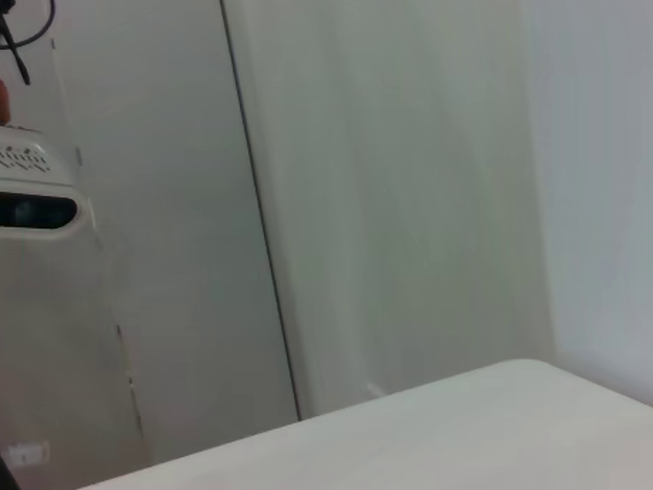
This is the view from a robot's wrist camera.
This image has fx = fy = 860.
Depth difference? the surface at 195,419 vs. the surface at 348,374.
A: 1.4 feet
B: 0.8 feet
A
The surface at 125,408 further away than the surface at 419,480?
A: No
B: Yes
B
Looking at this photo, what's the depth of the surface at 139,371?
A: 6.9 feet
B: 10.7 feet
A
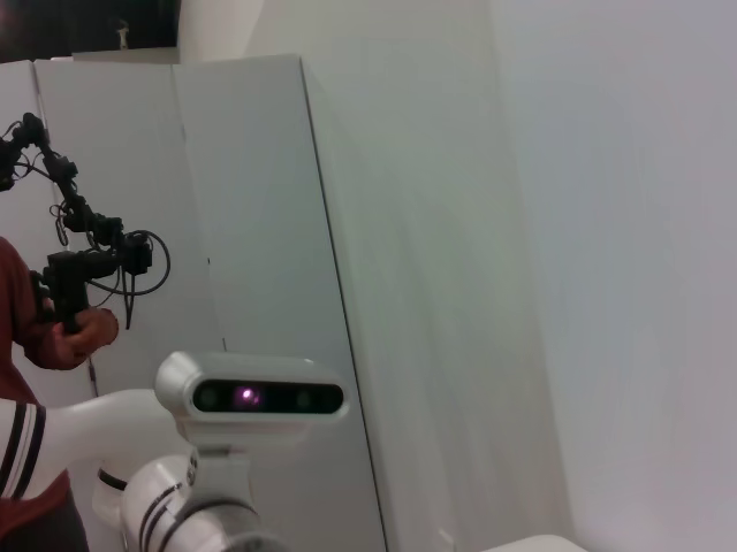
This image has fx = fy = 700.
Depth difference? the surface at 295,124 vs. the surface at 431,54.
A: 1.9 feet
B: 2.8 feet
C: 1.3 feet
B
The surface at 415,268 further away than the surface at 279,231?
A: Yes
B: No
B
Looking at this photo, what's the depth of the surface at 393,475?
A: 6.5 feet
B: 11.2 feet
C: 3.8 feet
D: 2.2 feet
A
